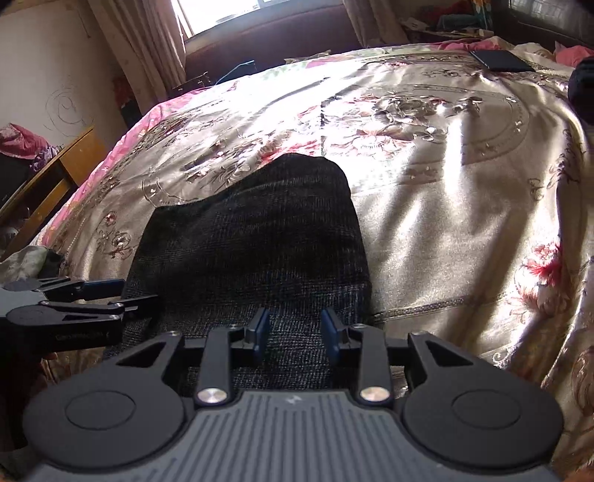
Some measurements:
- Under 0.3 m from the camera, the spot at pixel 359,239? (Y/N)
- Y.
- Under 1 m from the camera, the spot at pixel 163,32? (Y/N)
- N.
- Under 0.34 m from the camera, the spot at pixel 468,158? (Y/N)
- Y.
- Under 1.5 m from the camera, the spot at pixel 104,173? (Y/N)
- Y.
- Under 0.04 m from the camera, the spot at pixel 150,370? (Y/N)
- N.
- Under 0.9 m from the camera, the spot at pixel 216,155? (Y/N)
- Y.
